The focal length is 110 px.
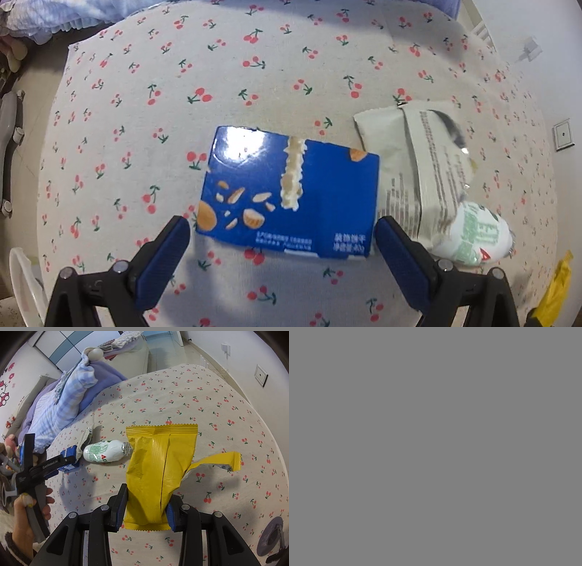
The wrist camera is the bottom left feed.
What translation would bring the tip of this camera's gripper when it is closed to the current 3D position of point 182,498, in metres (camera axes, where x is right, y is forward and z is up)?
(0.056, 0.028, -0.025)

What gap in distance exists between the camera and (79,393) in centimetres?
25.7

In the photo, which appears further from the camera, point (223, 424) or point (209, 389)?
point (209, 389)

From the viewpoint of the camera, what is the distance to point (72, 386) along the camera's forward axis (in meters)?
0.226

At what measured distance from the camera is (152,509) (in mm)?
92

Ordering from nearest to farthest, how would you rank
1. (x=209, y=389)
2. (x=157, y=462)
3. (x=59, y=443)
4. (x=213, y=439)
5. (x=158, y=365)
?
(x=157, y=462) < (x=213, y=439) < (x=209, y=389) < (x=59, y=443) < (x=158, y=365)

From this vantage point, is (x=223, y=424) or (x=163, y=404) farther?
(x=163, y=404)

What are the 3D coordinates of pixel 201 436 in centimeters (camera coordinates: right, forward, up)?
(9.8, 17.6, 3.8)

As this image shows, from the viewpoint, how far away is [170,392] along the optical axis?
0.231 meters

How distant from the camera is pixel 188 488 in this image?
0.159m

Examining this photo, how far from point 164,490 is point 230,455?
0.229 feet

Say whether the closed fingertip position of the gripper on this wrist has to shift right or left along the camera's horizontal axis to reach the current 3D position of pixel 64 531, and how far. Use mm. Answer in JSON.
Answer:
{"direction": "left", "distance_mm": 54}

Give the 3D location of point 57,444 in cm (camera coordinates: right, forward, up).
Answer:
(-37.5, 36.2, 6.0)

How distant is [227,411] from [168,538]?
261mm

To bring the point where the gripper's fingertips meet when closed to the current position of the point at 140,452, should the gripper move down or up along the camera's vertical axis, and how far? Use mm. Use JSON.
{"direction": "up", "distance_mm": 42}

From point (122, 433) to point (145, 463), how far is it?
163 mm

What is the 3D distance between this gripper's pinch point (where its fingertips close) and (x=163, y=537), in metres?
0.096

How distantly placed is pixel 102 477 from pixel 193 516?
0.196m

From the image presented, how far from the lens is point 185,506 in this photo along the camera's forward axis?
0.077 m

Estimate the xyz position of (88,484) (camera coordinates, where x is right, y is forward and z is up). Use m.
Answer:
(-0.131, 0.226, -0.059)

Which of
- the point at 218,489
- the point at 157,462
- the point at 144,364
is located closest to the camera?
the point at 157,462

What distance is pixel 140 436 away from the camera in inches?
3.94

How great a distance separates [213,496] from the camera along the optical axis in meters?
0.141

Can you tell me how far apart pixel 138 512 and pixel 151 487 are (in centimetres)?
2.9

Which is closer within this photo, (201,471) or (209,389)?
(201,471)

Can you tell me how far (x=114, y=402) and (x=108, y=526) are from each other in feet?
1.010

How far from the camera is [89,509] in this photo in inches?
8.08
